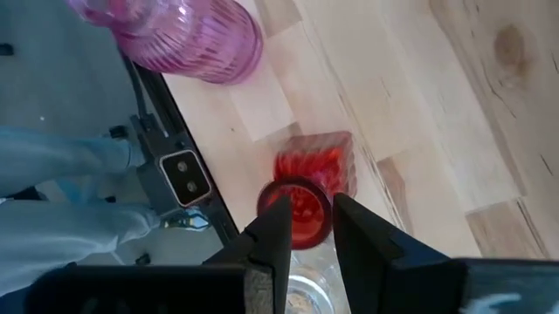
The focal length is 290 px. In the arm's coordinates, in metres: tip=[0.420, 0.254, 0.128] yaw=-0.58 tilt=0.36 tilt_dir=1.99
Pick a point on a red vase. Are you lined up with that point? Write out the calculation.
Red vase: at (305, 188)
Spot straight below the gripper: (332, 177)
Offset right in the image ≈ -0.008 m
Offset up in the image ≈ 0.001 m
Image right, in the arm's axes = (cos(yaw), sin(yaw)) = (cos(-0.58), sin(-0.58)) = (0.836, -0.548)
Image up, in the arm's axes = (-sin(yaw), cos(yaw)) = (0.548, 0.836)
Move = offset right × image right + offset up × image up = -0.008 × (0.836, -0.548) + 0.001 × (0.548, 0.836) = (-0.006, 0.005) m
New position = tip + move = (0.420, 0.254) + (-0.006, 0.005) = (0.414, 0.259) m
Length of the move = √((-0.006)² + 0.005²) = 0.008 m
Lined up (within 0.02 m)? 0.008 < 0.02, so yes
